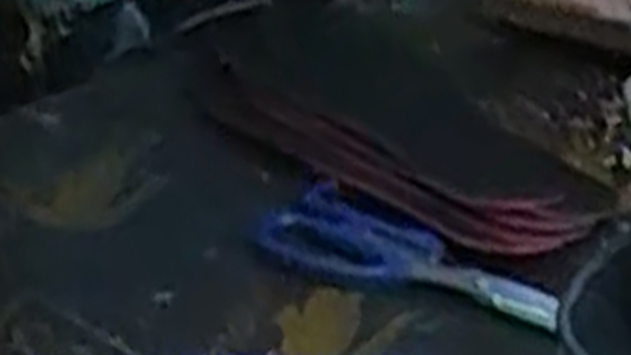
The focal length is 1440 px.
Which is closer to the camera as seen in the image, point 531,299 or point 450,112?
point 531,299

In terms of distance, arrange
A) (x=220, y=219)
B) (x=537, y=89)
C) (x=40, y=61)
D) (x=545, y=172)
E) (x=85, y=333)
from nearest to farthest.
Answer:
(x=85, y=333) → (x=220, y=219) → (x=545, y=172) → (x=537, y=89) → (x=40, y=61)

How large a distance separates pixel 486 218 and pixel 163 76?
25.8cm

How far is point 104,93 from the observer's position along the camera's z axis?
2.779 ft

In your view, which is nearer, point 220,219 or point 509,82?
point 220,219

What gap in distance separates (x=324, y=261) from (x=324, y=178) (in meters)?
0.059

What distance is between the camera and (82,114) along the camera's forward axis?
839mm

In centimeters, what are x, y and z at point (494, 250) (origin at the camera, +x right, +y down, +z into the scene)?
(8.5, 3.4, 70.4)

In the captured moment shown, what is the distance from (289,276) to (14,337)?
133mm

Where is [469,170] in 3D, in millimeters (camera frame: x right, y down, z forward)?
(82, -4, 788)

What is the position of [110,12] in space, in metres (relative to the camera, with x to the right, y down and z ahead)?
(-0.171, -0.138, 1.195)

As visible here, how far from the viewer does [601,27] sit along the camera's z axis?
0.861 meters

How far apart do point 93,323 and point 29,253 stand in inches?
2.71

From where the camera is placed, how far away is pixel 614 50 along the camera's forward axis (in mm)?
862

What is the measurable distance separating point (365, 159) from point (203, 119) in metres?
0.105

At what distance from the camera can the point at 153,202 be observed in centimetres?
73.8

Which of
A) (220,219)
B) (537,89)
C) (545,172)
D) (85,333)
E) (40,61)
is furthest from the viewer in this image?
(40,61)

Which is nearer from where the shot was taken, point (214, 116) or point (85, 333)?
point (85, 333)

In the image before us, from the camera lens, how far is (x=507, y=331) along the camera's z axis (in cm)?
66.0

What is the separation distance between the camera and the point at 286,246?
70.0 centimetres

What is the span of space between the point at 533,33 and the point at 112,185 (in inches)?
11.19

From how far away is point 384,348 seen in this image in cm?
63.8

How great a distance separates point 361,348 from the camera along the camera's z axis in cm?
63.3
